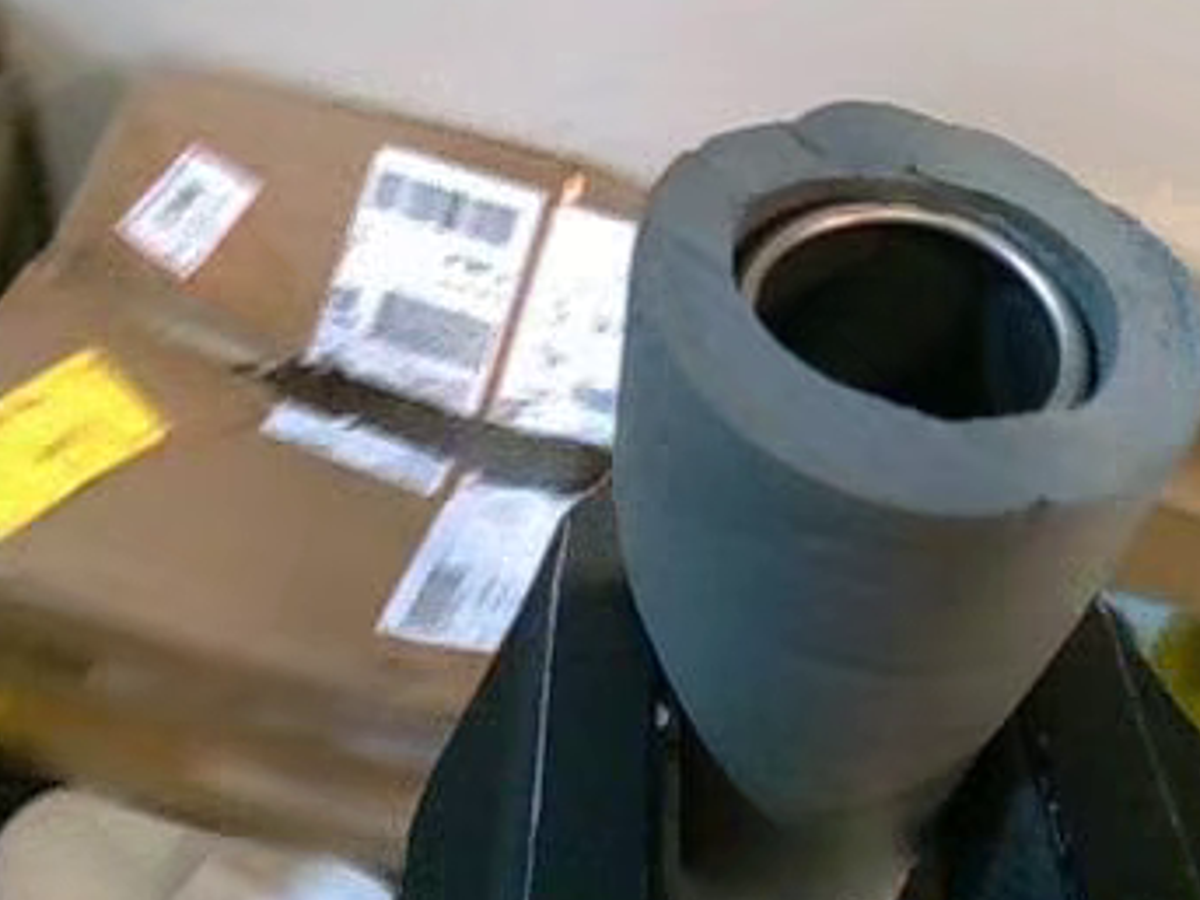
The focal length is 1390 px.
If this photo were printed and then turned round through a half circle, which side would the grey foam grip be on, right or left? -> Left.
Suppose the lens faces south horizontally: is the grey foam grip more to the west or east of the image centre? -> West.
